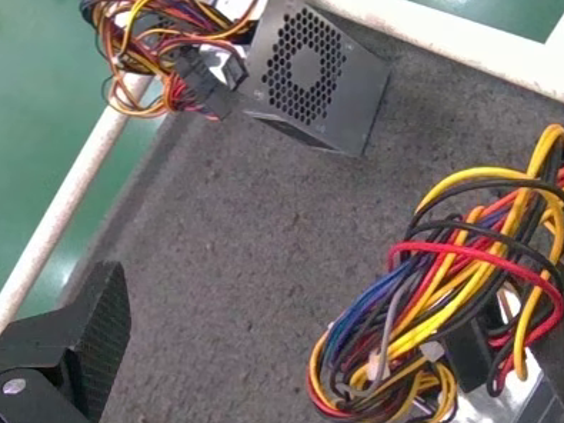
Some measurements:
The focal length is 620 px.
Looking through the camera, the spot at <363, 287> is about 510 millimetres away.
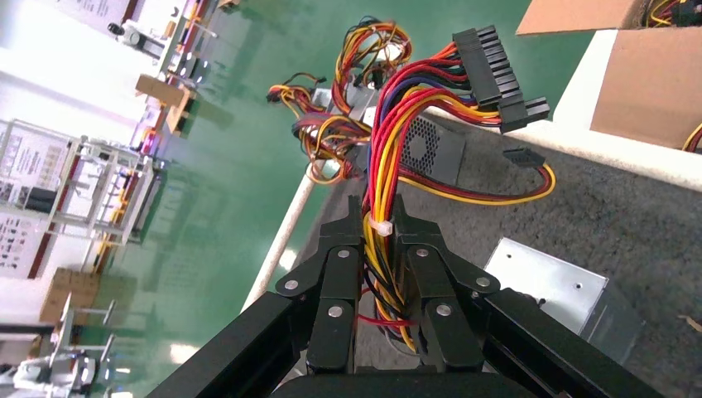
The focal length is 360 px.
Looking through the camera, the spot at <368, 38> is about 565 millimetres away.
